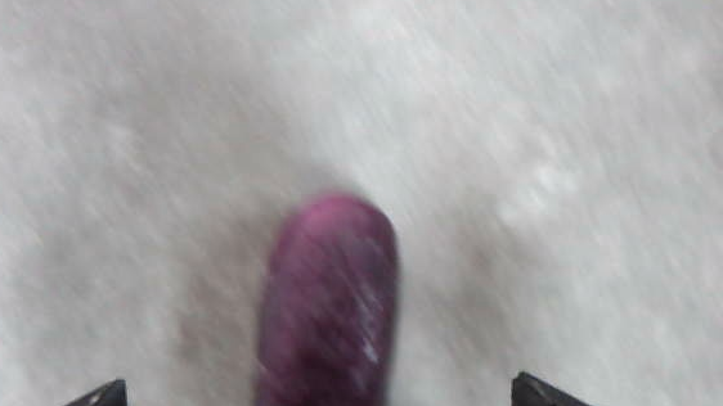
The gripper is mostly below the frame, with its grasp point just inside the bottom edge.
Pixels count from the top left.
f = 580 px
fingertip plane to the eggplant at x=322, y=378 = 0.026 m
